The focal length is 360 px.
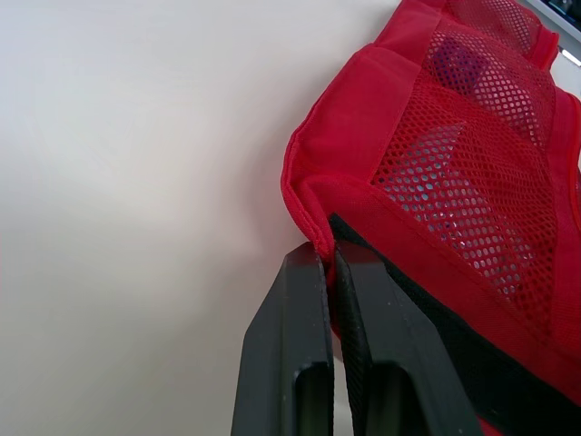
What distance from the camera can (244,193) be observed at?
0.119 metres

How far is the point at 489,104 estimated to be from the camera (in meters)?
0.182

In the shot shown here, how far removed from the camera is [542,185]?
163 mm

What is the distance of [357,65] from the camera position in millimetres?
140

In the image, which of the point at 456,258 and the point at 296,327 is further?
the point at 456,258

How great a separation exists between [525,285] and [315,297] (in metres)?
0.094

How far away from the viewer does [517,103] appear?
189 mm

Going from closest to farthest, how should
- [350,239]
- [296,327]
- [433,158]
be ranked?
1. [296,327]
2. [350,239]
3. [433,158]

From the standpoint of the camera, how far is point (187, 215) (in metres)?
0.106

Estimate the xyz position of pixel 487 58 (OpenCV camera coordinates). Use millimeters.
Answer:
(106, -89, 193)

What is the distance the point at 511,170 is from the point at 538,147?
4.1 centimetres

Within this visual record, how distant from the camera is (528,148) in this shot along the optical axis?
0.576 feet

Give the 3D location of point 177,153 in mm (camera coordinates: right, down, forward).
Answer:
(-37, -22, 114)

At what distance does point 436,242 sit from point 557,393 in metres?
0.055

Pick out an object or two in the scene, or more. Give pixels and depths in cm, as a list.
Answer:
- red hem (313,213): 9.2 cm

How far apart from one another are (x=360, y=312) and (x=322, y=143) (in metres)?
0.063

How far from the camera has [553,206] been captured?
156 millimetres

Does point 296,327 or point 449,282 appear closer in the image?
point 296,327
